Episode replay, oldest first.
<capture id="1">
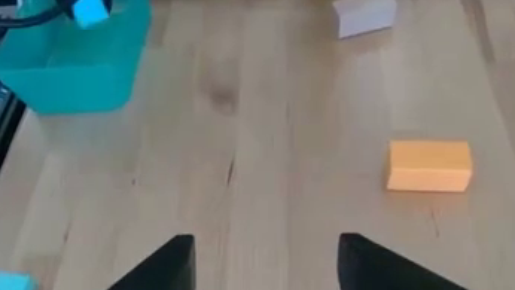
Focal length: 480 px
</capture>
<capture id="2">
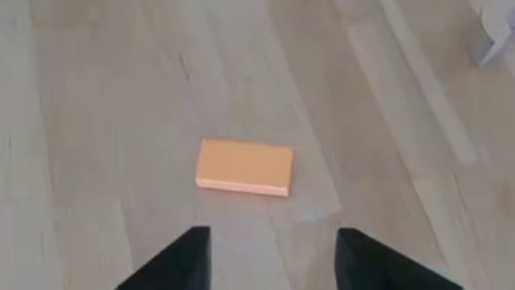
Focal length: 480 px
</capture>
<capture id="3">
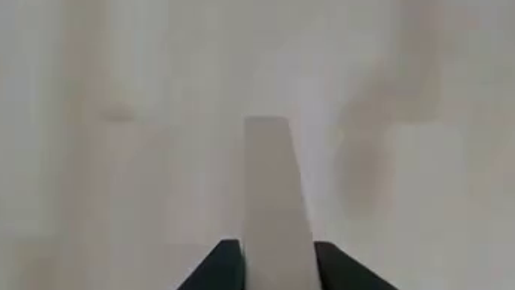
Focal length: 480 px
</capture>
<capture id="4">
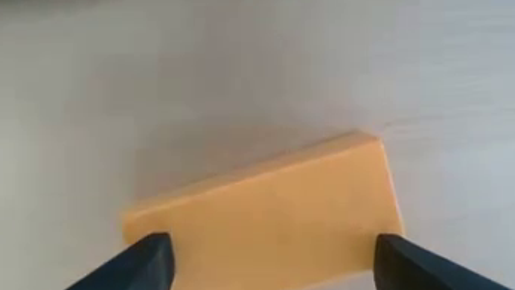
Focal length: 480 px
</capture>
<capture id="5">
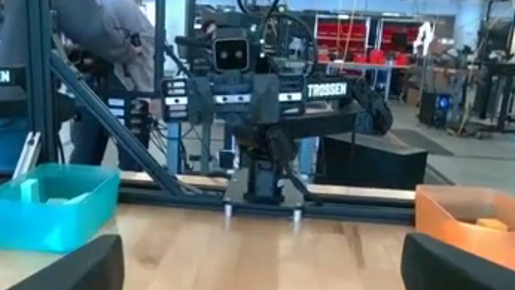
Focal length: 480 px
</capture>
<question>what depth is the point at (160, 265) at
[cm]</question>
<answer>54 cm</answer>
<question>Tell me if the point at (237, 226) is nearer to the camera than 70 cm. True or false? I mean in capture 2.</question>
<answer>True</answer>
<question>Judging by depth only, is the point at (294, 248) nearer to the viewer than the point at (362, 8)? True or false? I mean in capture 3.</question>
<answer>True</answer>
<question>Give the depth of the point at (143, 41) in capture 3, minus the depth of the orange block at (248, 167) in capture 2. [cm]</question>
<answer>9 cm</answer>
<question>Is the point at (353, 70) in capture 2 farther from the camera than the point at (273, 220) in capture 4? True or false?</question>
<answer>True</answer>
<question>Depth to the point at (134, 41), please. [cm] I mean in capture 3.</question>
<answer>40 cm</answer>
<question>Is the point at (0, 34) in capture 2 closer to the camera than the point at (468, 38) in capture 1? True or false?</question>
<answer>True</answer>
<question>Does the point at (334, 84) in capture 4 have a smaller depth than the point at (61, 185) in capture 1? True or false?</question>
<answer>True</answer>
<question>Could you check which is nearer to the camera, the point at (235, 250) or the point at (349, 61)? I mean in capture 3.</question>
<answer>The point at (235, 250)</answer>
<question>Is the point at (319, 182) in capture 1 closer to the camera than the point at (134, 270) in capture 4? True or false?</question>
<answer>False</answer>
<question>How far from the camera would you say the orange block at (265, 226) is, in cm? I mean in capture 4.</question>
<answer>10 cm</answer>
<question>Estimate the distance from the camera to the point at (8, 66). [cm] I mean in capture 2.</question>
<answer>38 cm</answer>
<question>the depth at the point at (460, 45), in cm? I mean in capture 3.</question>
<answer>43 cm</answer>
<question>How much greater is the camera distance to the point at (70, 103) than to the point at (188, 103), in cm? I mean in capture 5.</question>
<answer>19 cm</answer>
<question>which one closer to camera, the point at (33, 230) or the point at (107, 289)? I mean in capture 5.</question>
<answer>The point at (107, 289)</answer>
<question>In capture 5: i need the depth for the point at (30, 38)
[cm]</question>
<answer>73 cm</answer>
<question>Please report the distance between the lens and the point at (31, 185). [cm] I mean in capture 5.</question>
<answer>67 cm</answer>
